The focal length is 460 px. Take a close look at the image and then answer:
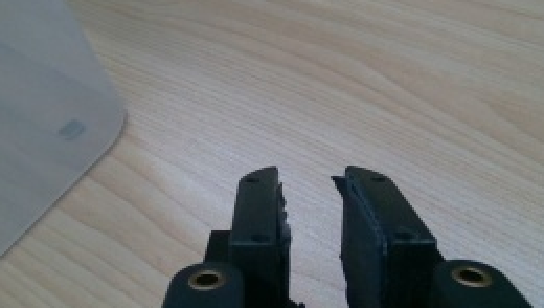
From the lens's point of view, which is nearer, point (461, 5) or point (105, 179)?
point (105, 179)

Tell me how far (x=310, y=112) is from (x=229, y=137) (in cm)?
3.9

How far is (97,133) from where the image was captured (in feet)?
0.681

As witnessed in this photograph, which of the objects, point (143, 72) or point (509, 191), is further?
point (143, 72)

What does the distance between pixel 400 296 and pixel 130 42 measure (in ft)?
0.771

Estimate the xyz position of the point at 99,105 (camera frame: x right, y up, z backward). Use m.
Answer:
(-0.077, 0.021, -0.205)

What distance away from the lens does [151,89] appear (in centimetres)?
23.8

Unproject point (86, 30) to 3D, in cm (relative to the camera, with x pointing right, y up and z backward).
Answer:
(-11.4, 7.6, -28.2)

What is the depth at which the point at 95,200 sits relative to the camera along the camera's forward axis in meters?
0.198

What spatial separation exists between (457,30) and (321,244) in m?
0.136

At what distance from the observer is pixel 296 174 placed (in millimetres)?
190

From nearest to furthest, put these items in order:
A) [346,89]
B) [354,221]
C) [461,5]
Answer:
[354,221] < [346,89] < [461,5]

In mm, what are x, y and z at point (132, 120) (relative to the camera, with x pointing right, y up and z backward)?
(-69, 16, -226)

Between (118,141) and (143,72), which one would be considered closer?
(118,141)

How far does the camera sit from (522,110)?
19.3 cm

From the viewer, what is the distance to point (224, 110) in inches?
8.67

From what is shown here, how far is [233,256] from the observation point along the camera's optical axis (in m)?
0.075

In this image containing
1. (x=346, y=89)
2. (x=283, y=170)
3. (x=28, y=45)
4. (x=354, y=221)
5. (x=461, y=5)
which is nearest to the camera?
(x=354, y=221)

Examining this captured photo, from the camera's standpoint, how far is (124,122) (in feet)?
0.740

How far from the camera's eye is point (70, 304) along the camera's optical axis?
169 mm

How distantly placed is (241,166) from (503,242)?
4.15 inches

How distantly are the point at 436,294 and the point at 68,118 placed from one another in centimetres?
17.0

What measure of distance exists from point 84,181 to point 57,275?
0.045 metres
